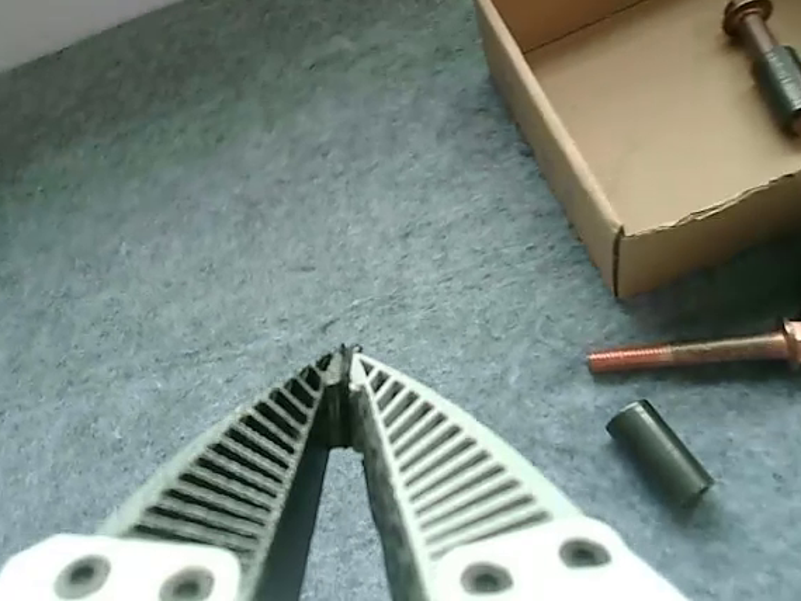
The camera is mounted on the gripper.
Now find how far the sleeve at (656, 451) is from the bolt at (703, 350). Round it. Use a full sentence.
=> The actual distance between the bolt and the sleeve is close to 4cm.
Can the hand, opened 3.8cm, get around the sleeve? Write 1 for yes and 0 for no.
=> 1
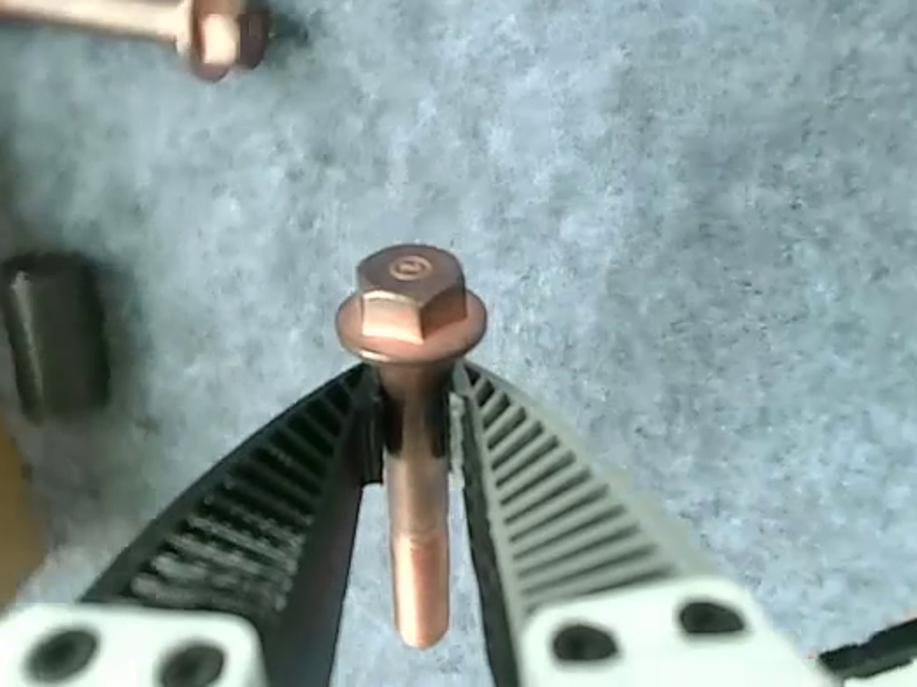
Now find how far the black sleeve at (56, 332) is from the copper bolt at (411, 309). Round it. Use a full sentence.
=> The actual distance between the copper bolt and the black sleeve is close to 10cm.
